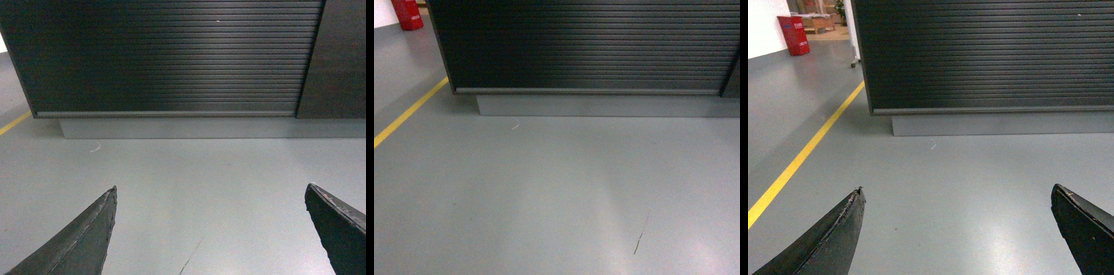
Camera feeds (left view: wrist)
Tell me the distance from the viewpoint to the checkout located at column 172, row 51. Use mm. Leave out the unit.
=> 1012
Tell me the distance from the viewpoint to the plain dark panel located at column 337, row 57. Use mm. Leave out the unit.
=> 976
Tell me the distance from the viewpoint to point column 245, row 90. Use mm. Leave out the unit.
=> 1089
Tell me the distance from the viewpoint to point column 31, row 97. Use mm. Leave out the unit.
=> 1134
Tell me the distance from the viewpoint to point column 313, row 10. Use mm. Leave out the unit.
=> 909
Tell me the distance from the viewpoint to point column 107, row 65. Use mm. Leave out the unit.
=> 1043
